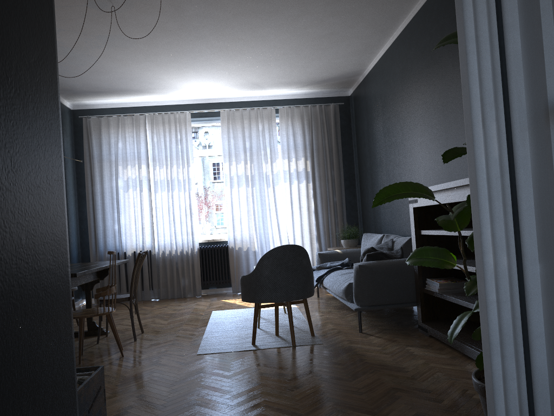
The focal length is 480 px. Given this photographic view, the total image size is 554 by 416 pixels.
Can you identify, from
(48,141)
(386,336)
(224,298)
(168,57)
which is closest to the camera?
(48,141)

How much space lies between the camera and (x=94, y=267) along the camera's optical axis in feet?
13.2

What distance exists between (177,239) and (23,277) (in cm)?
574

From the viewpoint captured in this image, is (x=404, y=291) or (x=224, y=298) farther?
(x=224, y=298)

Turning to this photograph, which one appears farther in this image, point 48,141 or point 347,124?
point 347,124

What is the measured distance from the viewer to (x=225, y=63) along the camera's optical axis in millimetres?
5895

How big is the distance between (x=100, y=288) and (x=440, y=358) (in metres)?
2.79

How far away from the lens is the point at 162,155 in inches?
283

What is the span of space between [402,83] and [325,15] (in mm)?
1144

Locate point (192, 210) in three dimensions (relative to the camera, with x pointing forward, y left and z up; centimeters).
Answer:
(717, 126, 8)

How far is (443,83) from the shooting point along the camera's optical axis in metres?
4.20

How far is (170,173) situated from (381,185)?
3.09 metres

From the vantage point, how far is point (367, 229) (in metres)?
7.08

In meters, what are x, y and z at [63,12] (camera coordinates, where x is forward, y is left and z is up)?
(4.28, 1.91, 1.81)

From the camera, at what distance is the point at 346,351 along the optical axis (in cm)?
356

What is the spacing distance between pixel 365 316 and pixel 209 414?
2622 millimetres

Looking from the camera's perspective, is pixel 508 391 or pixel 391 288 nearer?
pixel 508 391

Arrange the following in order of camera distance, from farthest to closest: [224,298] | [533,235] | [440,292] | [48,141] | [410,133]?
[224,298] → [410,133] → [440,292] → [48,141] → [533,235]

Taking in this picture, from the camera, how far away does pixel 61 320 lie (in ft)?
5.58

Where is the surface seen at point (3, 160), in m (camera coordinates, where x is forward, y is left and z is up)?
(1.36, 0.78, 0.16)

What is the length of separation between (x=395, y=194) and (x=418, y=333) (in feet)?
7.32

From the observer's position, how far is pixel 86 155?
280 inches

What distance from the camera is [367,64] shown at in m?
6.29
